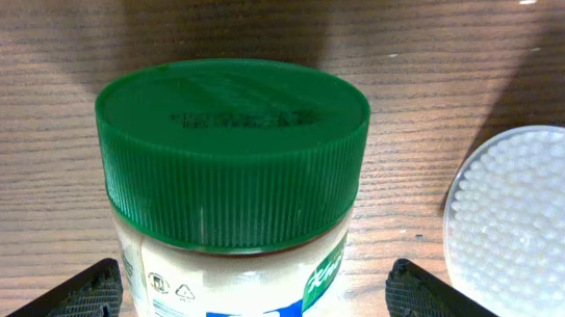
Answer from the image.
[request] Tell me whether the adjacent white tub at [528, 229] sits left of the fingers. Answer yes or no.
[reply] No
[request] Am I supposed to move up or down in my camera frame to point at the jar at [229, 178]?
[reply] Up
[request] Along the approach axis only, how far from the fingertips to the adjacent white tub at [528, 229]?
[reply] Roughly 1.8 centimeters
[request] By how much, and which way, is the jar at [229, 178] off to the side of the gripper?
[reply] 0.3 centimeters to the left
